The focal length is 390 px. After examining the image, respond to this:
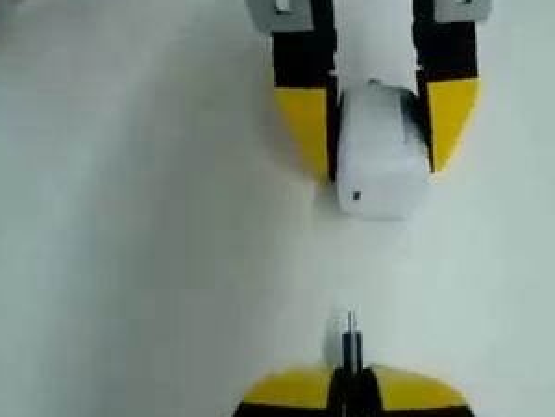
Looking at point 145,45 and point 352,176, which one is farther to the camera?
point 145,45

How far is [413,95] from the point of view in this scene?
0.159 m

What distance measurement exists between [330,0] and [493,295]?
0.458ft

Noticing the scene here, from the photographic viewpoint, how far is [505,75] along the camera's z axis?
0.216 meters

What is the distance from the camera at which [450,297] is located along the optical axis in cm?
14.6

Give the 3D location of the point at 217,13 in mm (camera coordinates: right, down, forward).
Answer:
(-48, -139, 257)

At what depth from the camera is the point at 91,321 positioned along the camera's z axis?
0.150 m

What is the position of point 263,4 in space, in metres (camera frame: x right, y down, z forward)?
(-0.008, -0.075, 0.130)

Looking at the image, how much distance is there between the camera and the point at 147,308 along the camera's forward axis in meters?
0.152

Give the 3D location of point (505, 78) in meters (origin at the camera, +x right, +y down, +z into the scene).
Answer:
(0.148, -0.087, 0.215)

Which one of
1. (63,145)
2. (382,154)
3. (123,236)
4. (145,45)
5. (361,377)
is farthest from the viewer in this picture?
(145,45)

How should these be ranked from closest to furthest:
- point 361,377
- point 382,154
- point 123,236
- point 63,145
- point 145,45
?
point 361,377 → point 382,154 → point 123,236 → point 63,145 → point 145,45

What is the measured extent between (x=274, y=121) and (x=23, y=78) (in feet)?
0.681

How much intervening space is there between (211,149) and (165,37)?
0.369 feet

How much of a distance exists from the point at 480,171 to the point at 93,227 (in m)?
0.193

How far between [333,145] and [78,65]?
198mm

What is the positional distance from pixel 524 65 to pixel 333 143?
0.176 metres

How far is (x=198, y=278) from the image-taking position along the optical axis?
6.20 inches

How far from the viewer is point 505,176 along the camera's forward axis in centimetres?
17.5

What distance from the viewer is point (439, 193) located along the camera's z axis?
0.564 ft

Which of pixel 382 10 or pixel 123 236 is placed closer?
pixel 123 236

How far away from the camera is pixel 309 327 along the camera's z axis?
14.5 centimetres

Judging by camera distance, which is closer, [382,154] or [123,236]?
[382,154]
